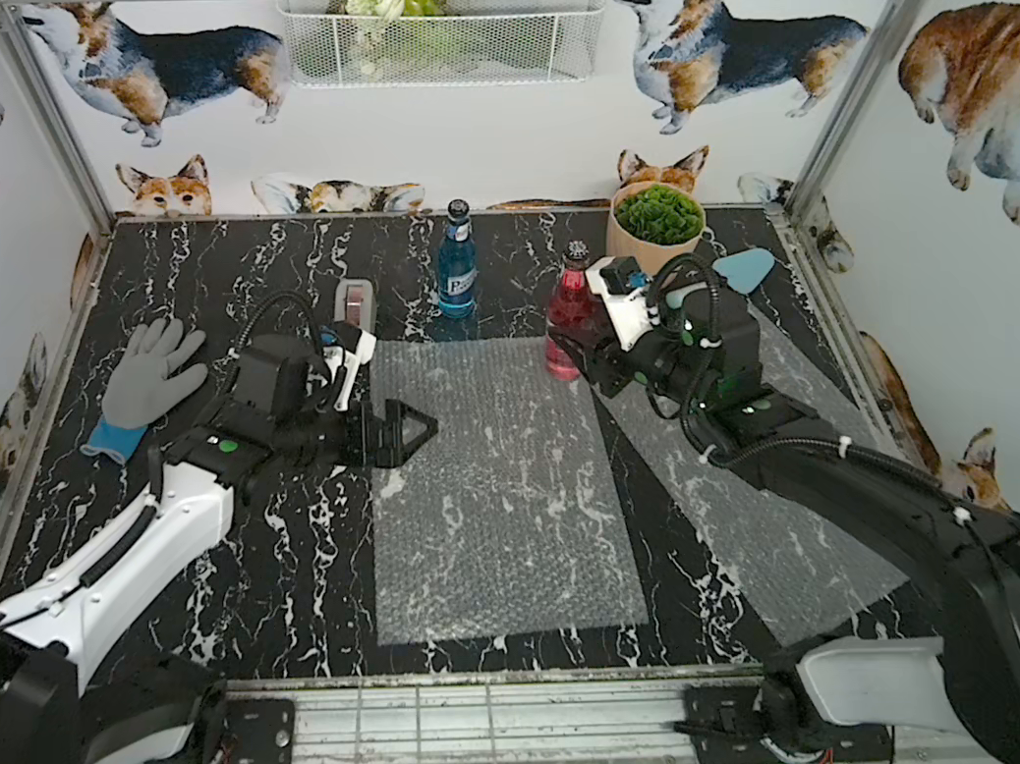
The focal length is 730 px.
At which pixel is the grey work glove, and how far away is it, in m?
(154, 372), 1.031 m
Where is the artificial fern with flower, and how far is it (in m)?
(394, 0), 0.831 m
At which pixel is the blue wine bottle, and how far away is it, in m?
(458, 254), 1.008 m
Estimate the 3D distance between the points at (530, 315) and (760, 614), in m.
0.481
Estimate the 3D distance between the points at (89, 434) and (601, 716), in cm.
71.1
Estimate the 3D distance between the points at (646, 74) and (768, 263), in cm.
35.3
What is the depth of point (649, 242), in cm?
105.8
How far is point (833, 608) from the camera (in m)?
0.825
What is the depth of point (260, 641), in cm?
81.8
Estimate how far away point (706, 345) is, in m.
0.645
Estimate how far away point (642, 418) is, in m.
0.991
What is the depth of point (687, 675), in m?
0.809
